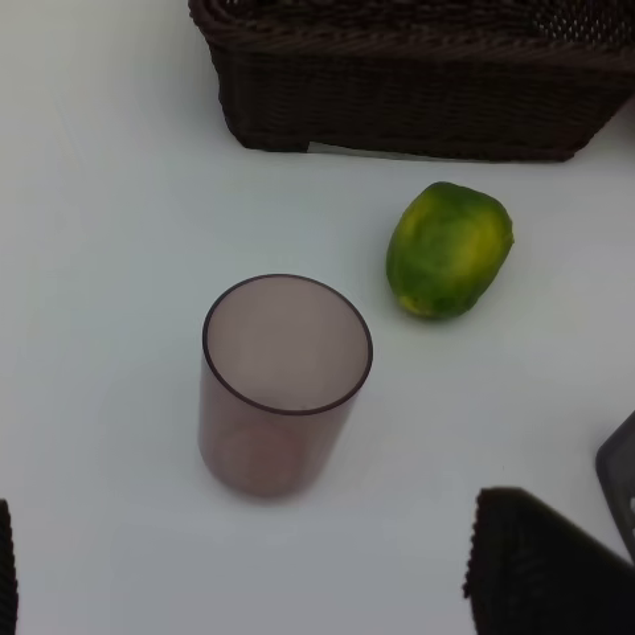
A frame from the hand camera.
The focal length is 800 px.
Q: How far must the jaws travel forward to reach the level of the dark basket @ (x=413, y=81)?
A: approx. 39.3 cm
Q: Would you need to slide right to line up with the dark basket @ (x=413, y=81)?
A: yes
